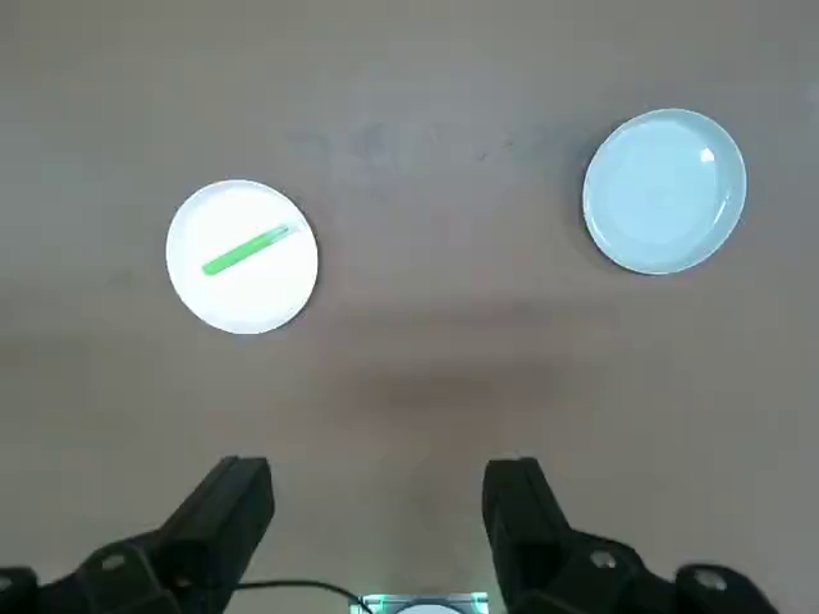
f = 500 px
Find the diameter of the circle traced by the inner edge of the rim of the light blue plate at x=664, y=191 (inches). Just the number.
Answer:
6.7
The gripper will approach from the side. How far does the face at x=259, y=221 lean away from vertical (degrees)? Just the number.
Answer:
88
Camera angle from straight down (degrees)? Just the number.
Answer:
10
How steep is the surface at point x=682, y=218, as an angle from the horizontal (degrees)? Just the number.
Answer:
1
